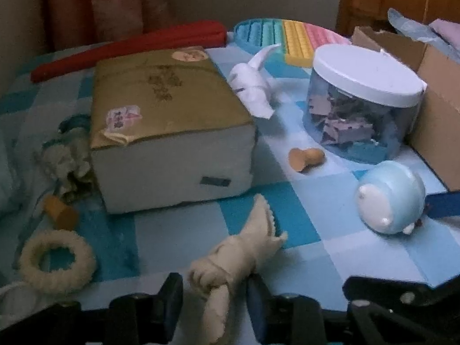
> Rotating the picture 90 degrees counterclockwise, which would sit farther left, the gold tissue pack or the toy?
The gold tissue pack.
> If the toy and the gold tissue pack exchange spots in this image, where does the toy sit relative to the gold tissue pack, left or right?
Left.
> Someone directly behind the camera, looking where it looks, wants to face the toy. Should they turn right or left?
Right.
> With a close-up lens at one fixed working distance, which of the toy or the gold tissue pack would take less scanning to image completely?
The toy.
